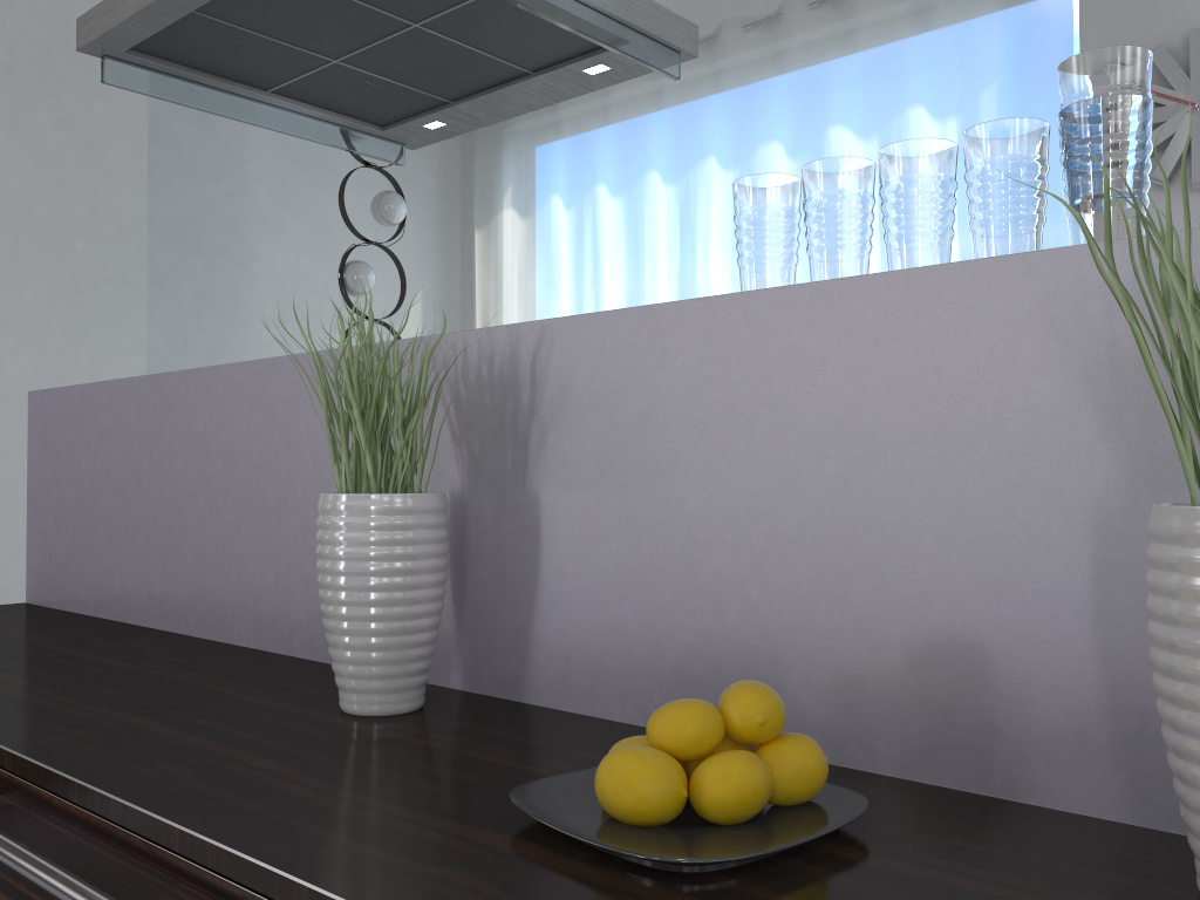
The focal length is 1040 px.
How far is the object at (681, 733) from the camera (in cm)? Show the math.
Edges: (646, 729), (725, 729)
Real size ≈ 6.1 cm
Size in the image = 725 - 646 = 79 px
Depth = focal length * real size / size in the image = 1040 * 6.1 / 79 = 80.3 cm
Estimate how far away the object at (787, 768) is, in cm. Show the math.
Edges: (755, 754), (824, 754)
Real size ≈ 5.3 cm
Size in the image = 824 - 755 = 69 px
Depth = focal length * real size / size in the image = 1040 * 5.3 / 69 = 79.9 cm
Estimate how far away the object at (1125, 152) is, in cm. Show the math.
Edges: (1102, 95), (1102, 243)
Real size ≈ 12.1 cm
Size in the image = 243 - 95 = 148 px
Depth = focal length * real size / size in the image = 1040 * 12.1 / 148 = 85.0 cm
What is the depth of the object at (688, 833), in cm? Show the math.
Edges: (509, 792), (857, 817)
Real size ≈ 26.8 cm
Size in the image = sqrt((857 - 509)^2 + (817 - 792)^2) = 349 px
Depth = focal length * real size / size in the image = 1040 * 26.8 / 349 = 79.9 cm
